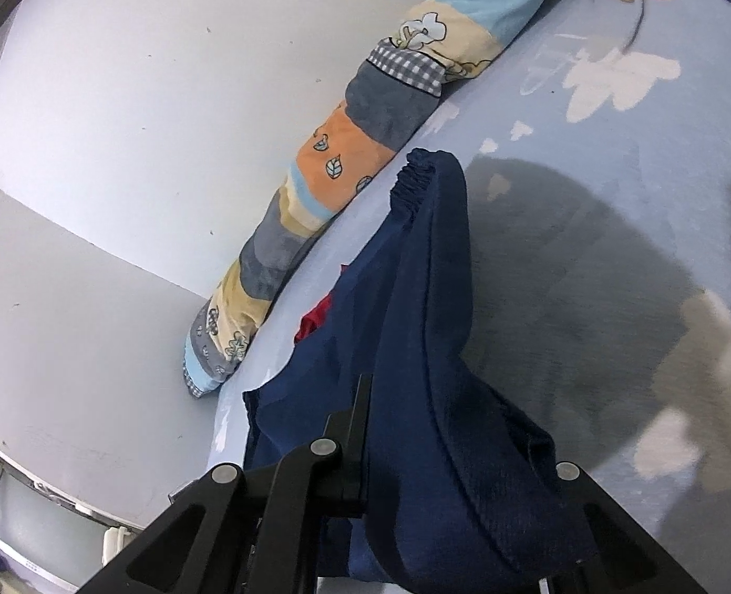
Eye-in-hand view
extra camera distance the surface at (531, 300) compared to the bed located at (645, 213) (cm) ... 5.6
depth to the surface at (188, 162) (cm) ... 96.4
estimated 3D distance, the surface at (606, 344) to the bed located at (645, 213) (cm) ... 8.3
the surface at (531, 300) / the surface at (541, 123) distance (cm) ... 18.2
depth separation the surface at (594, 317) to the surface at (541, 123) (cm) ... 9.6
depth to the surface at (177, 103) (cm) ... 81.3
